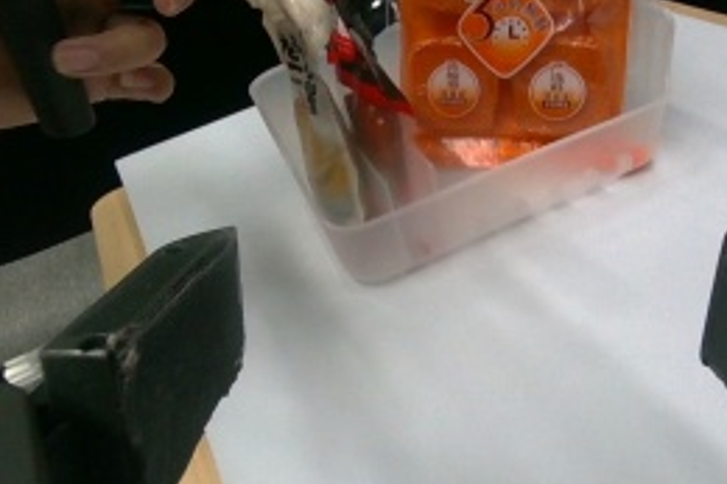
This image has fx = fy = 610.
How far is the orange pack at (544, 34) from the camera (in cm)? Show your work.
Physical size ≈ 14.2 cm
Edges: (404, 34), (627, 34)
Size in pixels = 627 - 404 = 223 px
Distance from the camera = focal length × physical size / size in pixels = 610 × 14.2 / 223 = 38.8 cm
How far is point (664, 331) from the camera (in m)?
0.289
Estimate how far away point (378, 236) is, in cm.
32.5
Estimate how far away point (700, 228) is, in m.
0.338
